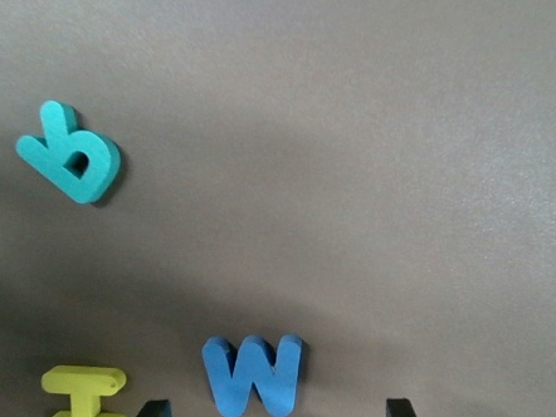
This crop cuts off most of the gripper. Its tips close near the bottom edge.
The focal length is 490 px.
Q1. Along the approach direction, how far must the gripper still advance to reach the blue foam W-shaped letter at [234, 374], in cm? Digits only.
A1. 2.8

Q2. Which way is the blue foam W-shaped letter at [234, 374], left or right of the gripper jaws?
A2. left

